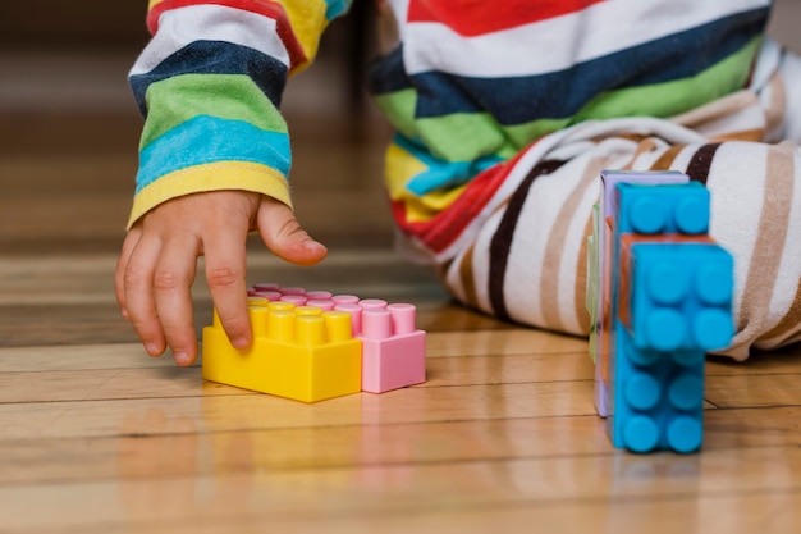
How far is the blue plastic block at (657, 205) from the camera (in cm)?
86.3
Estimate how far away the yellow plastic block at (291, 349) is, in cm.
96.6
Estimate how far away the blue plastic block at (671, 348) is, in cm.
85.0
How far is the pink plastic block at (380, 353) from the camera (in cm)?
98.3
